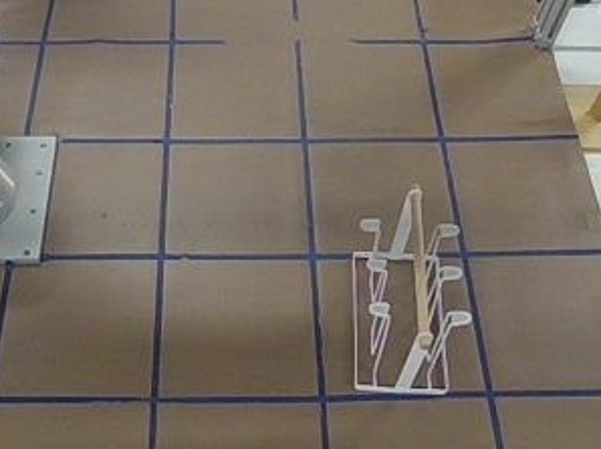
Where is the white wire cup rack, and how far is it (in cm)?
(402, 325), 111.4 cm
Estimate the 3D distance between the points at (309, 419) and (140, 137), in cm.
58.5
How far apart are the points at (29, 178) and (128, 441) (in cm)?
49.1
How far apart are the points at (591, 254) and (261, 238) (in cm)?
52.3
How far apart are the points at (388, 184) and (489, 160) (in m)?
0.184
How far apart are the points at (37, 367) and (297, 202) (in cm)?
48.9
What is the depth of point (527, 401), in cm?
105.6
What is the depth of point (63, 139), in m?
1.297
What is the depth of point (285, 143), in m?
1.293
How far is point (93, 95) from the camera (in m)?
1.349
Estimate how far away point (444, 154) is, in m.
1.276
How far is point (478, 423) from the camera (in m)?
1.040
